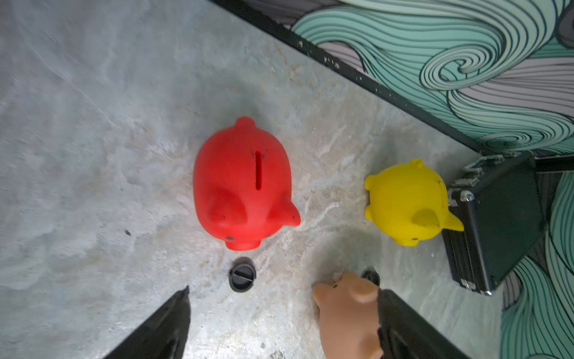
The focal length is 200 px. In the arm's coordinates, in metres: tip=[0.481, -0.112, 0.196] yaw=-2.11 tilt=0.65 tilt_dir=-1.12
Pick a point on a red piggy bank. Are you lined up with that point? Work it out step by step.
Red piggy bank: pixel (242, 171)
Going straight down, the gripper lands at: (241, 246)
Gap right in the image ≈ -0.003 m
Gap up in the image ≈ 0.065 m
Image right, in the arm's axes = (cos(yaw), sin(yaw)) = (cos(-2.11), sin(-2.11)) = (-0.513, -0.858)
Image up, in the arm's axes = (-sin(yaw), cos(yaw)) = (0.858, -0.513)
Move = gap right * image right + gap up * image up = -0.003 * (-0.513, -0.858) + 0.065 * (0.858, -0.513) = (0.057, -0.031) m
Goal = tip + move = (0.481, -0.112) + (0.057, -0.031) = (0.538, -0.143) m
Distance to move = sqrt(0.057^2 + (-0.031)^2) = 0.065 m
Lined up (within 0.02 m)? 0.065 >= 0.02, so no
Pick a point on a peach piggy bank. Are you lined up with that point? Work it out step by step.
Peach piggy bank: pixel (345, 301)
Going straight down, the gripper lands at: (241, 246)
Gap right in the image ≈ 0.136 m
Gap up in the image ≈ -0.081 m
Image right, in the arm's axes = (cos(yaw), sin(yaw)) = (cos(-2.11), sin(-2.11)) = (-0.513, -0.858)
Image up, in the arm's axes = (-sin(yaw), cos(yaw)) = (0.858, -0.513)
Move = gap right * image right + gap up * image up = 0.136 * (-0.513, -0.858) + (-0.081) * (0.858, -0.513) = (-0.139, -0.075) m
Goal = tip + move = (0.481, -0.112) + (-0.139, -0.075) = (0.342, -0.187) m
Distance to move = sqrt((-0.139)^2 + (-0.075)^2) = 0.158 m
Lined up (within 0.02 m)? 0.158 >= 0.02, so no
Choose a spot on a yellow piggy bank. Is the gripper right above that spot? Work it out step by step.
Yellow piggy bank: pixel (407, 210)
Going straight down, the gripper lands at: (241, 246)
Gap right in the image ≈ 0.229 m
Gap up in the image ≈ 0.025 m
Image right, in the arm's axes = (cos(yaw), sin(yaw)) = (cos(-2.11), sin(-2.11)) = (-0.513, -0.858)
Image up, in the arm's axes = (-sin(yaw), cos(yaw)) = (0.858, -0.513)
Move = gap right * image right + gap up * image up = 0.229 * (-0.513, -0.858) + 0.025 * (0.858, -0.513) = (-0.096, -0.209) m
Goal = tip + move = (0.481, -0.112) + (-0.096, -0.209) = (0.385, -0.321) m
Distance to move = sqrt((-0.096)^2 + (-0.209)^2) = 0.230 m
Lined up (within 0.02 m)? 0.230 >= 0.02, so no
